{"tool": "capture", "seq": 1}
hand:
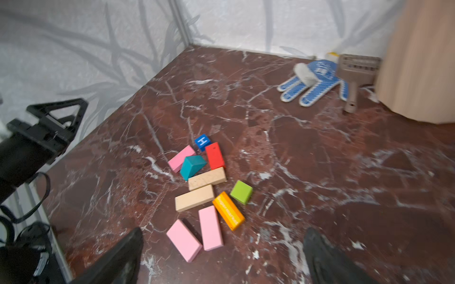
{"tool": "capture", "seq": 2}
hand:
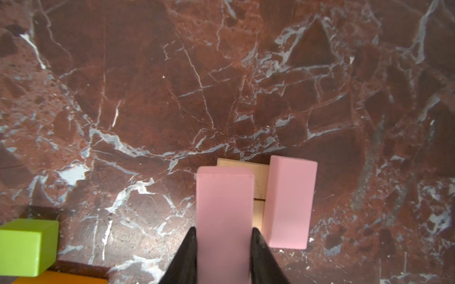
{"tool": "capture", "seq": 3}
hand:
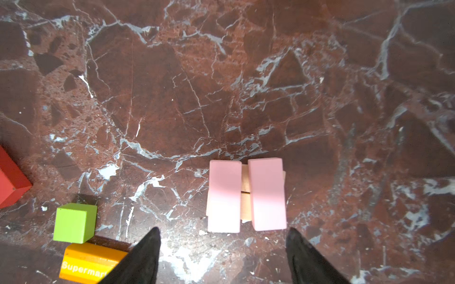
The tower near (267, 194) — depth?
0.146m
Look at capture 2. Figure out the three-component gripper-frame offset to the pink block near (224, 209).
right by 0.003m / up by 0.022m / back by 0.002m
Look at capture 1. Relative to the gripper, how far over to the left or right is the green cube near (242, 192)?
right by 0.040m
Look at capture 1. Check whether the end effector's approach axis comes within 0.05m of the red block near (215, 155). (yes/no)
no
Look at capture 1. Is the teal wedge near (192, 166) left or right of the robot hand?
left
